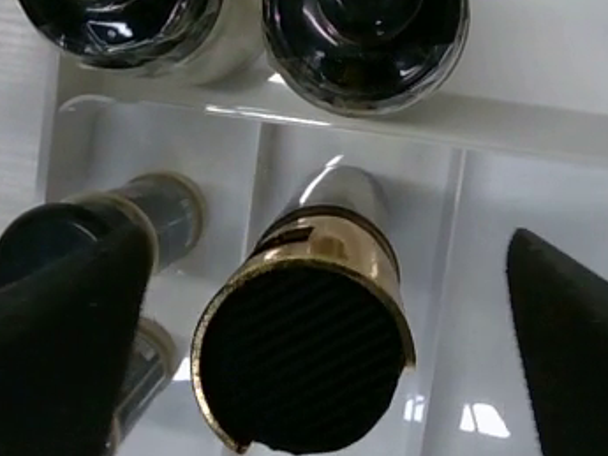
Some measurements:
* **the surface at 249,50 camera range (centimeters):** 26.7
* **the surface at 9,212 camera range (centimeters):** 32.2
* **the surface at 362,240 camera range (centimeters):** 15.5
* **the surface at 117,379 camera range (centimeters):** 14.1
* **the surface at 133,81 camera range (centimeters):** 30.1
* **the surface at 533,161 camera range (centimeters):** 29.0
